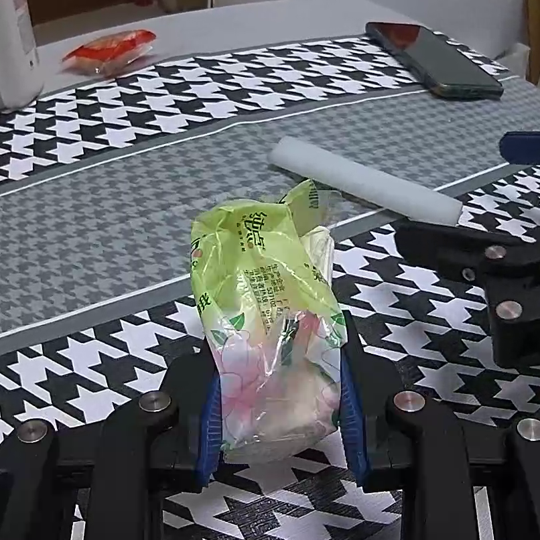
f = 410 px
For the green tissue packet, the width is 37 mm.
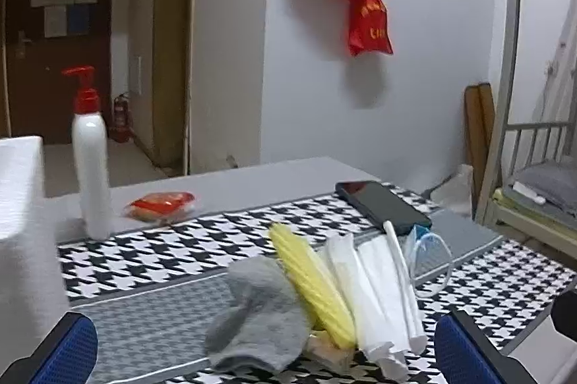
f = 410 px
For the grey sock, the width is 63 mm.
